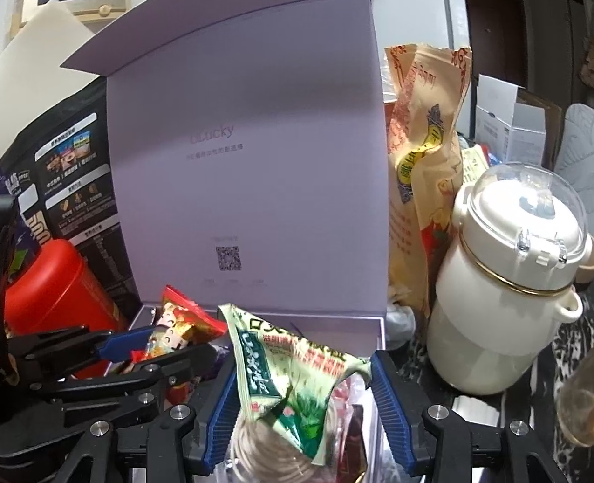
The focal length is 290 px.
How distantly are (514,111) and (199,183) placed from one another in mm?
547

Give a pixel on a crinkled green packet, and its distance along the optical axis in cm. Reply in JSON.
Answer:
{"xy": [287, 381], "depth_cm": 10.0}

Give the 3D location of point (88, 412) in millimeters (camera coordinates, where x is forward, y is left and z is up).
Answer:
(72, 80, -60)

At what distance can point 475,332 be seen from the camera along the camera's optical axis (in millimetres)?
138

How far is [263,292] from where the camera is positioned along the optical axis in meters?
0.207

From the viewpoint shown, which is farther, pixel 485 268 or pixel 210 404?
pixel 485 268

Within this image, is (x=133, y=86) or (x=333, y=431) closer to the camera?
(x=333, y=431)

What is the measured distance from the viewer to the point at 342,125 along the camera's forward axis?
0.527 feet

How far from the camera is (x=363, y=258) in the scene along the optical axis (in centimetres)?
18.1

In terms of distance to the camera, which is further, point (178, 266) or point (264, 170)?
point (178, 266)

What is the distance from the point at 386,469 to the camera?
145 mm

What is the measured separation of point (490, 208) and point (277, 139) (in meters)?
0.129

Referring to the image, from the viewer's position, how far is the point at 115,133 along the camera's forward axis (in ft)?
0.658

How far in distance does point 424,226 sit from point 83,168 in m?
0.288

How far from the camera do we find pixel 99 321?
20.5 cm

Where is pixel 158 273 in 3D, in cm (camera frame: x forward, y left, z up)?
(22.8, 12.1, -2.5)

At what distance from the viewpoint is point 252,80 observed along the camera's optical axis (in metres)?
0.165

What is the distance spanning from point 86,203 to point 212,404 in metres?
0.246
